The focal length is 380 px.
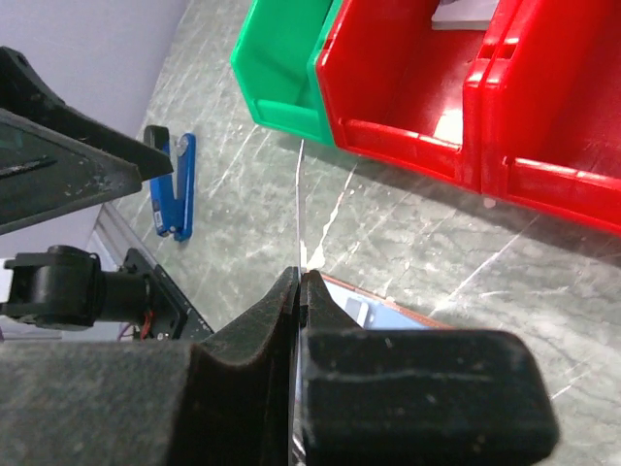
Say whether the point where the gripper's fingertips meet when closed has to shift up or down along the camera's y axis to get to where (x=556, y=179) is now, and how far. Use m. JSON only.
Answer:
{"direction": "up", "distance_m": 0.041}

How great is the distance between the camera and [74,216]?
27.23 inches

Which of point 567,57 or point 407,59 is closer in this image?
point 567,57

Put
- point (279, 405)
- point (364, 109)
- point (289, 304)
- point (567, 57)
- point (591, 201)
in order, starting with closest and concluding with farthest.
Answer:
point (279, 405)
point (289, 304)
point (591, 201)
point (567, 57)
point (364, 109)

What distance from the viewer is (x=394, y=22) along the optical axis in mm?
274

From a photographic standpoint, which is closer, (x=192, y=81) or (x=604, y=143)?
(x=604, y=143)

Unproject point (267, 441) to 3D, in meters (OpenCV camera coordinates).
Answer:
(-0.009, 0.037, 0.067)

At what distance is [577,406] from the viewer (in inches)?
7.50

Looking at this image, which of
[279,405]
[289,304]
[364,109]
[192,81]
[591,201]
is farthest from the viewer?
[192,81]

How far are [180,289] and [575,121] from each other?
0.428 metres

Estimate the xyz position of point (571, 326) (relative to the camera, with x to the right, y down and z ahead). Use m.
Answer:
(0.134, 0.051, 0.199)

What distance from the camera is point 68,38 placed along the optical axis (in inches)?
22.80

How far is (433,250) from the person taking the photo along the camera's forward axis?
10.22 inches

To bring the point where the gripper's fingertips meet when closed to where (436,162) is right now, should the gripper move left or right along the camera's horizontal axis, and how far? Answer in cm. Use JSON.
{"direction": "right", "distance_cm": 7.4}

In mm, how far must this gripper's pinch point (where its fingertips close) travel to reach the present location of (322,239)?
180

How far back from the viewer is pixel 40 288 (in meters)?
0.392

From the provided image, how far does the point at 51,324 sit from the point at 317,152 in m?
0.337

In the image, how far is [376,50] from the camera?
273mm

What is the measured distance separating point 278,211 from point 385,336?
13.56 inches

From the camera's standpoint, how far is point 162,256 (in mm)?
518

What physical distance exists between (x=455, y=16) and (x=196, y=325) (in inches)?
15.17

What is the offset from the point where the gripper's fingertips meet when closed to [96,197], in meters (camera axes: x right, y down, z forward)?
(-0.100, -0.032, 0.026)

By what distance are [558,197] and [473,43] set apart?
14.3 centimetres

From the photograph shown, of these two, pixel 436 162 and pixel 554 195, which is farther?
pixel 436 162

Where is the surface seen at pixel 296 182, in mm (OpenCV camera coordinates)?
(-20, -45, 359)

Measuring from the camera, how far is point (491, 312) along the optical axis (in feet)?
0.744
